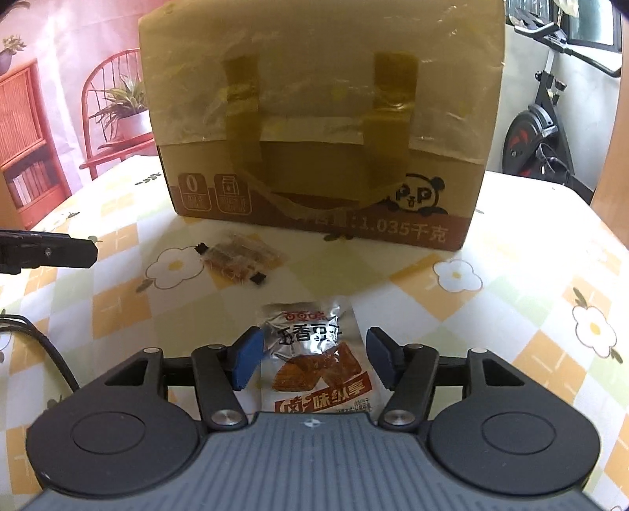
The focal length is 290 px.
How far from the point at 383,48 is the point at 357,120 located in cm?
5.4

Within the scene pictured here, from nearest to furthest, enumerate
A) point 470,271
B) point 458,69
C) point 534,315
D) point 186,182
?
point 458,69 < point 534,315 < point 470,271 < point 186,182

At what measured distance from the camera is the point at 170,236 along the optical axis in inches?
10.38

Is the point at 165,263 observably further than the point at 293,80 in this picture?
Yes

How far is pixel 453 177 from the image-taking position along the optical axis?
188 millimetres

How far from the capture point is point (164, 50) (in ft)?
0.566

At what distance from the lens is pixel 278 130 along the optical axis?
0.194 meters

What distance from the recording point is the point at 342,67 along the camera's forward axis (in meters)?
0.159

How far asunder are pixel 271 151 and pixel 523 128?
4.542ft

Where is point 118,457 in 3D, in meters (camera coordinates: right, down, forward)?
(-0.037, 0.037, 0.037)

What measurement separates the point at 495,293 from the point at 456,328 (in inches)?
2.06

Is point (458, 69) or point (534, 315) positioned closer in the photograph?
point (458, 69)

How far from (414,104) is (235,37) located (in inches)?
5.19

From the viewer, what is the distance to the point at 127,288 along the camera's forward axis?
20.9cm

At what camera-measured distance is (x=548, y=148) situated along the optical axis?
0.660 metres

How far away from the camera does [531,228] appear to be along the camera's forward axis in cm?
25.3

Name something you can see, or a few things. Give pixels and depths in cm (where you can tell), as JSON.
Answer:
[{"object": "clear-wrapped snack", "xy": [240, 261]}, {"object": "silver packet", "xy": [314, 353], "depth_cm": 12.8}, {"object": "box", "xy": [322, 117], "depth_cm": 18.2}]

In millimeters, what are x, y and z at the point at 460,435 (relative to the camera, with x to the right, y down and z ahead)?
(30, 36, 47)
